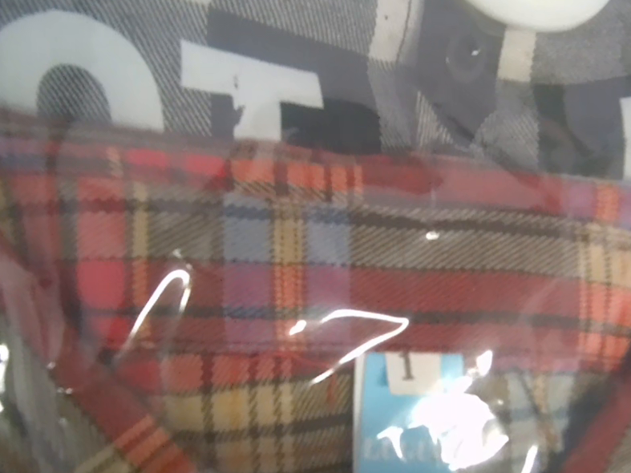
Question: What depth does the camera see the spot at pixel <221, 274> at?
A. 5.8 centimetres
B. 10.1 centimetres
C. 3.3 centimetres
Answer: B. 10.1 centimetres

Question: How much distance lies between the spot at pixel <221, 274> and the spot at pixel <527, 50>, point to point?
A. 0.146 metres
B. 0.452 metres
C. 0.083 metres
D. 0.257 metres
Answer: C. 0.083 metres

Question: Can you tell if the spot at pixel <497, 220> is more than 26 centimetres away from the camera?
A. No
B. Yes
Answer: A. No

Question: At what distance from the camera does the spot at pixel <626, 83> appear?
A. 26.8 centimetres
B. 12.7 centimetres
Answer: B. 12.7 centimetres

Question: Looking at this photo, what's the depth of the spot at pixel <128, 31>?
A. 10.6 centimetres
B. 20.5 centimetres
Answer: A. 10.6 centimetres

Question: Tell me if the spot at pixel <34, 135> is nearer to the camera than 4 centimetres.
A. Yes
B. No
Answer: B. No

